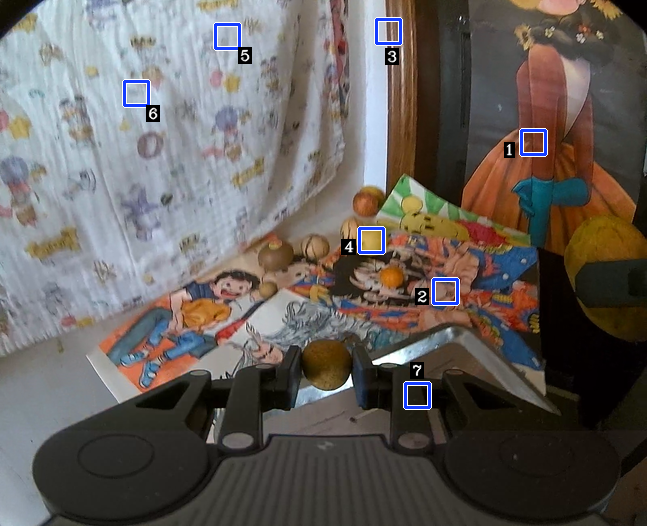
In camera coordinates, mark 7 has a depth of 8.1 cm.
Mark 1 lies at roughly 65.3 cm from the camera.
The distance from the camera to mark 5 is 31.0 cm.
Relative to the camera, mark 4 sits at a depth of 53.1 cm.
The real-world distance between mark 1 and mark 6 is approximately 94.4 cm.
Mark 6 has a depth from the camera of 25.5 cm.
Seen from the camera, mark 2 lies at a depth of 44.4 cm.
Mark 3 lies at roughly 54.7 cm from the camera.
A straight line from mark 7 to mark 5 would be 48.3 cm long.
